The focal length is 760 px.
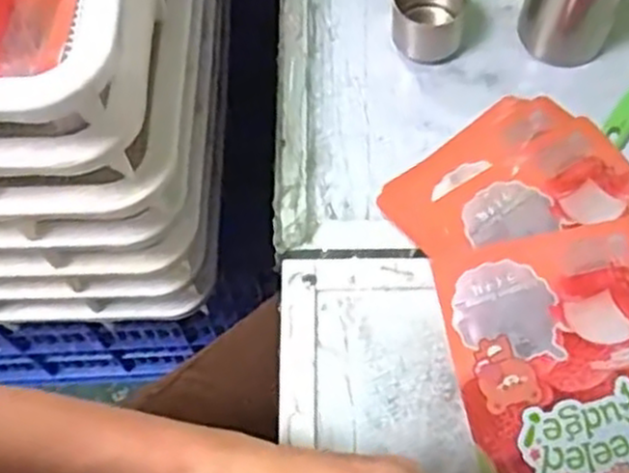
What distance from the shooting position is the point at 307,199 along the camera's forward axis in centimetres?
59.8

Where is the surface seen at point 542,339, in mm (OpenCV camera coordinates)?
(159, 71, 520)

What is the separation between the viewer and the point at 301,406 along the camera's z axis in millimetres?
531

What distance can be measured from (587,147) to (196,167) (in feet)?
1.052

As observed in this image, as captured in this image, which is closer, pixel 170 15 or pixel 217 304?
pixel 170 15

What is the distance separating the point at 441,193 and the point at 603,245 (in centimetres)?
12.6

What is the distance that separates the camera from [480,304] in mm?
532

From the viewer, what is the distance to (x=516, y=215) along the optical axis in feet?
1.858

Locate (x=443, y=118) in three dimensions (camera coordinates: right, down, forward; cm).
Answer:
(10.7, -9.8, 62.9)

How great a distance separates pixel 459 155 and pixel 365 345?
0.171 meters

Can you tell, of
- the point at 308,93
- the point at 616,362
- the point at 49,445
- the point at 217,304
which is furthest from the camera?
the point at 217,304

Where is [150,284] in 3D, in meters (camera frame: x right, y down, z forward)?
(-0.149, 0.043, 0.691)

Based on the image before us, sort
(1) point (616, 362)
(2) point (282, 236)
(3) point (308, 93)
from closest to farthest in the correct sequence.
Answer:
(1) point (616, 362) → (2) point (282, 236) → (3) point (308, 93)

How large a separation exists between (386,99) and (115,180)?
24.2 centimetres

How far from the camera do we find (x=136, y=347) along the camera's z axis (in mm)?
1047

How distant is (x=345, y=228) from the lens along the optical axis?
58.9 centimetres

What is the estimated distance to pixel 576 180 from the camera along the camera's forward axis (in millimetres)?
583

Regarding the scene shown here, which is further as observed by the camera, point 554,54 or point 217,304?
point 217,304

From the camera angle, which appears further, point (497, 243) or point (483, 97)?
point (483, 97)

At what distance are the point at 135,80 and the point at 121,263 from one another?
0.643 ft

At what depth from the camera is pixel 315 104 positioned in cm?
64.1

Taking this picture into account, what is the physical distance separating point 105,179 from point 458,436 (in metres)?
0.302

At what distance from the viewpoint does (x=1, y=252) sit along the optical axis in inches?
23.89
